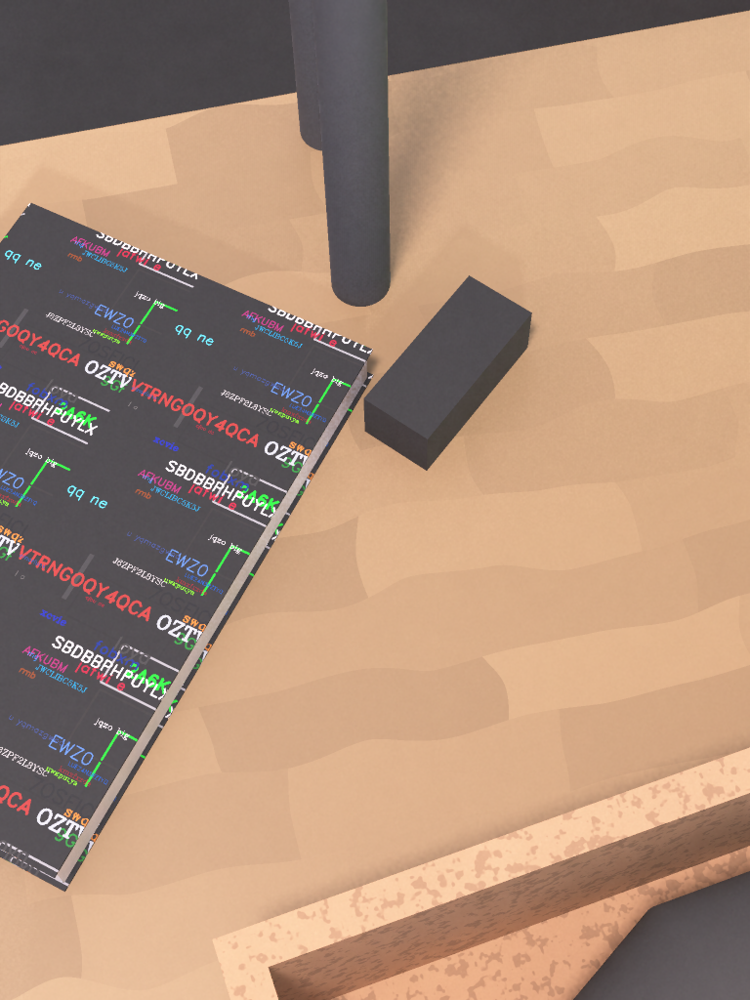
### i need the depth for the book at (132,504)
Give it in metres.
0.544m

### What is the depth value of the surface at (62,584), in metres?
0.531m

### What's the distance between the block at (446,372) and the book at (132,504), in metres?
0.115m

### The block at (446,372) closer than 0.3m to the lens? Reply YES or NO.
NO

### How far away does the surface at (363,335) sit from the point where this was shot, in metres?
0.594m

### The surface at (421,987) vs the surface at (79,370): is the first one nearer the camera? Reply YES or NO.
YES

